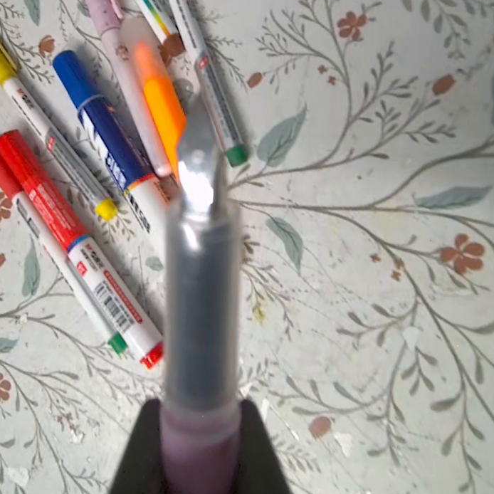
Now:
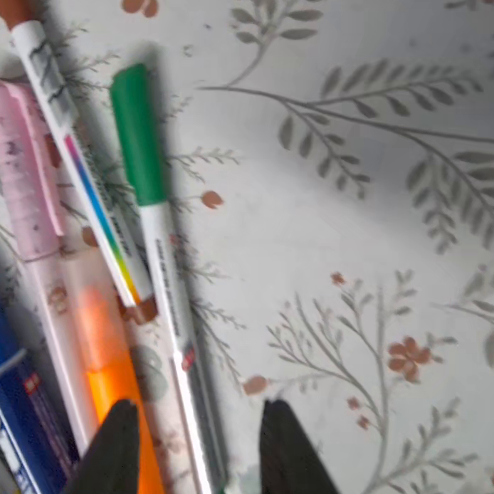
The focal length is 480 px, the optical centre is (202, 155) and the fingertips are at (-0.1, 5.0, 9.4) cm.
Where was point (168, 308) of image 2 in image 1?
[187, 33]
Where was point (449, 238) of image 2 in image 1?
out of view
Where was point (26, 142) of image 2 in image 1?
out of view
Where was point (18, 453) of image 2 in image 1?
[105, 149]
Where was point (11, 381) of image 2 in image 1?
[97, 104]
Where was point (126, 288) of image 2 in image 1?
[160, 29]
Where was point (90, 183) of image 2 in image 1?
out of view
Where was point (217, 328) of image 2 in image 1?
[224, 50]
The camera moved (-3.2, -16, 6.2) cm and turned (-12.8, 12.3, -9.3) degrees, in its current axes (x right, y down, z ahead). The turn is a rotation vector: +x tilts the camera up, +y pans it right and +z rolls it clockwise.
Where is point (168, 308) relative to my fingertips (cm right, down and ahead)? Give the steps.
Match in image 1: (187, 33)
Lens distortion: small
Corrected for the turn = (187, 33) rotated by (12.8, -12.3, 9.3) degrees = (107, -105)
Shift in y = -105 − 308 = -413 px
Pixels from centre = -105 − 155 = -260 px
Depth = (focal length × move down − pixels from centre × move ahead) ÷ shift = (480 × (-16) − (-260) × 6.2) ÷ (-413) = (-7680 − (-1612)) ÷ (-413) = -6068 ÷ (-413) = 14.7 cm
Right of the camera ≈ -1.1 cm
Down from the camera ≈ 4.4 cm
Offset = (right, down, depth) − fingertips = (-1.1, 4.4, 14.7) − (-0.1, 5.0, 9.4) = (-1.0, -0.6, 5.3) cm
Between the fingers? no
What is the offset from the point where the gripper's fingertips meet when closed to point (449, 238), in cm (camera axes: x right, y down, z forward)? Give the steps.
Match in image 1: out of view, so can't triangulate
Estimated depth ≈ 15.2 cm
Right of the camera ≈ 7.9 cm
Down from the camera ≈ 2.5 cm
Offset = (right, down, depth) − fingertips = (7.9, 2.5, 15.2) − (-0.1, 5.0, 9.4) = (8.0, -2.5, 5.8) cm
Between the fingers? no
